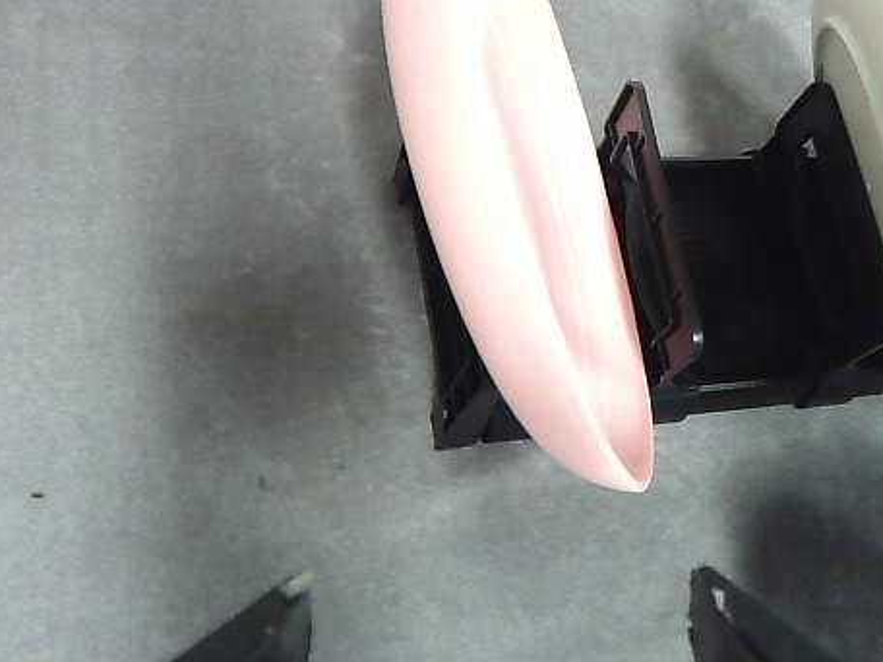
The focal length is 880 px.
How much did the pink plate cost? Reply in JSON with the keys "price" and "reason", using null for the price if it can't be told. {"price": null, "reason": "The photo does not show what the plate cost."}
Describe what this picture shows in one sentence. A pink plate stands on edge in a black rack on a grey surface, with part of a cream-coloured object at the right and two dark gripper fingertips at the bottom.
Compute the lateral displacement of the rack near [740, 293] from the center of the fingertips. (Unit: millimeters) That's 104 mm right.
